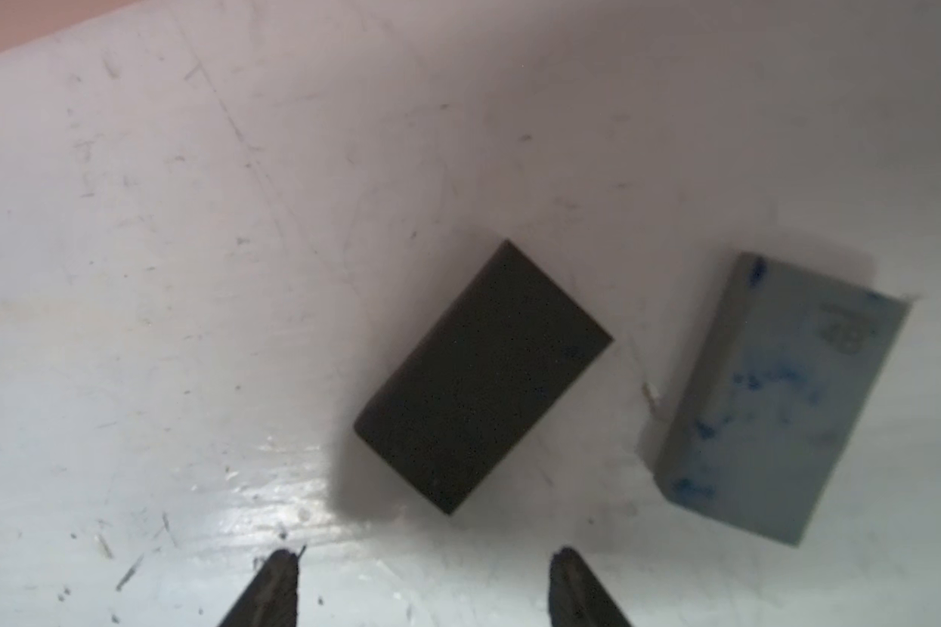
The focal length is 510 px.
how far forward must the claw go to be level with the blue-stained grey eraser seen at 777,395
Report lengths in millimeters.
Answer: 10 millimeters
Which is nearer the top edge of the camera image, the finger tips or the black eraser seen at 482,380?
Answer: the black eraser seen at 482,380
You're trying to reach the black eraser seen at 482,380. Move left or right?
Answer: right
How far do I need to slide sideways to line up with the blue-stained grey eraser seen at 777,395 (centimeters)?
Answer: 6.1 centimeters to the right
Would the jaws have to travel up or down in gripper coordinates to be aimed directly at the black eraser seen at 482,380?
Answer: up
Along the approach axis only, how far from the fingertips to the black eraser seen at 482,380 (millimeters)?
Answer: 17 millimeters
